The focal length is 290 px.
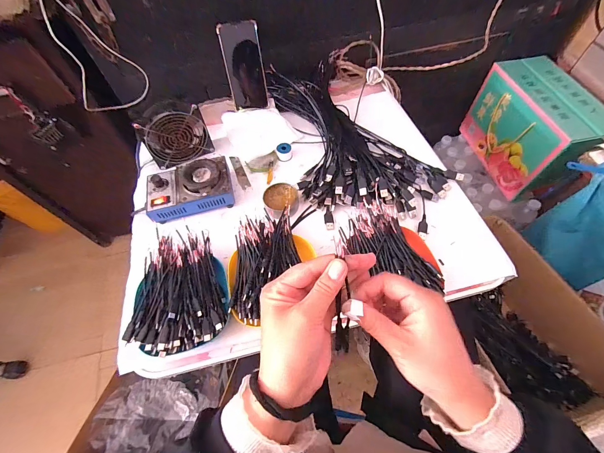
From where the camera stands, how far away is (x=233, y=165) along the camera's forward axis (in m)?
0.596

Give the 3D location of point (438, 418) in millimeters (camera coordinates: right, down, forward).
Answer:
(123, 174, 261)

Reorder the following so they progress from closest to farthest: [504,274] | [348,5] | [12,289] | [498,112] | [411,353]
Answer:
[411,353]
[504,274]
[348,5]
[498,112]
[12,289]

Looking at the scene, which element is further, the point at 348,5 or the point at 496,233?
the point at 496,233

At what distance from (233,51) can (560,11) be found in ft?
2.679

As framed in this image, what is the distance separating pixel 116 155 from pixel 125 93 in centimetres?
18.5

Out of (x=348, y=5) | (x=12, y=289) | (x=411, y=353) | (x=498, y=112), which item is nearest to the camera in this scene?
(x=411, y=353)

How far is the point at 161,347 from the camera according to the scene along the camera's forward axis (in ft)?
1.196

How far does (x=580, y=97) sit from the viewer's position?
2.328 feet

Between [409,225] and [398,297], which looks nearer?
[398,297]

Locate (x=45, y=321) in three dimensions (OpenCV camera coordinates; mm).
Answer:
(-844, 312, 950)

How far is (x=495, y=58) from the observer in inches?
31.90

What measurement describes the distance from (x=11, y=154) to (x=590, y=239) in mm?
1336

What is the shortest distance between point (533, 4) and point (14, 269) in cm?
175.3

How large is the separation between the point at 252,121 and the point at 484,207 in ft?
2.349

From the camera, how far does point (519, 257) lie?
744 mm

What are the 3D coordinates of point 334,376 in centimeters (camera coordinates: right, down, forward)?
(9.2, 42.6, 82.2)

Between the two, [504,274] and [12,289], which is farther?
[12,289]

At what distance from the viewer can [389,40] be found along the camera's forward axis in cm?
67.2

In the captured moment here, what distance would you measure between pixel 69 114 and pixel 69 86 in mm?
64

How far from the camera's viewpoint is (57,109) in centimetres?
63.4

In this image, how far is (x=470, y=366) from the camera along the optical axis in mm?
240

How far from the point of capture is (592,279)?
0.590 meters
